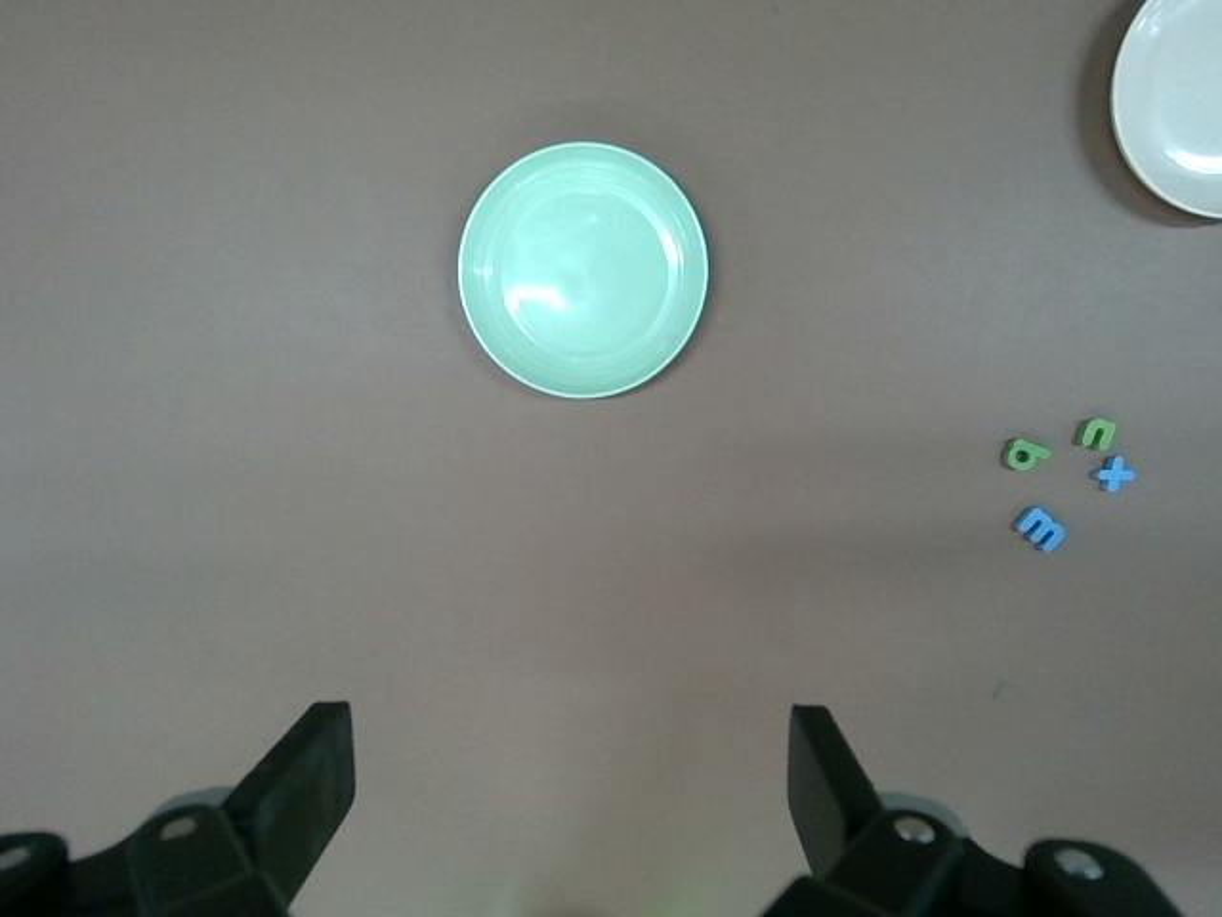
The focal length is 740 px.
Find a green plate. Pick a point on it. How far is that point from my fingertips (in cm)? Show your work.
Where the fingertips would meet: pixel (570, 746), depth ≈ 16.4 cm
Green plate: pixel (583, 256), depth ≈ 60.8 cm
Ahead = object depth - fingertip depth = 60.8 - 16.4 = 44.4 cm
Right of the fingertips ≈ -1.7 cm
Down from the fingertips ≈ -23.4 cm
Distance = sqrt(ahead^2 + right^2 + down^2) = sqrt(44.4^2 + (-1.7)^2 + (-23.4)^2) = 50.2 cm
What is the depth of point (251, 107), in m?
0.602
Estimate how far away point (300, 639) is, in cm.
66.6
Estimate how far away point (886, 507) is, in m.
0.632
